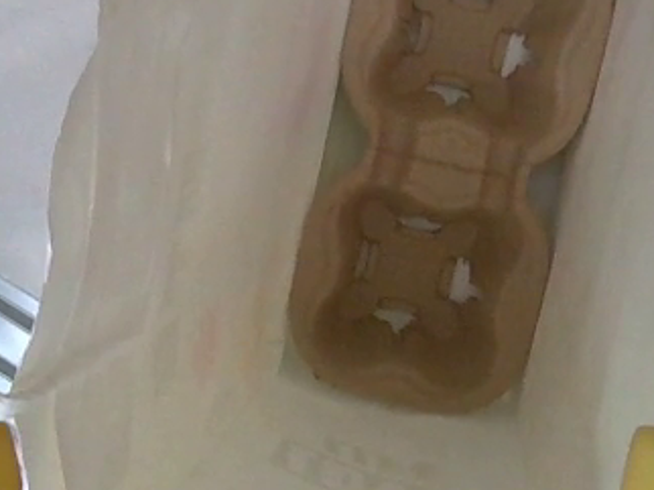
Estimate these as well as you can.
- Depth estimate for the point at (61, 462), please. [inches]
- 6 in.
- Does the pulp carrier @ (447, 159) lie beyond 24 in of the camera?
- No.
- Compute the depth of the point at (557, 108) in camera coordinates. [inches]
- 13 in.
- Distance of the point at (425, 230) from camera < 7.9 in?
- No.
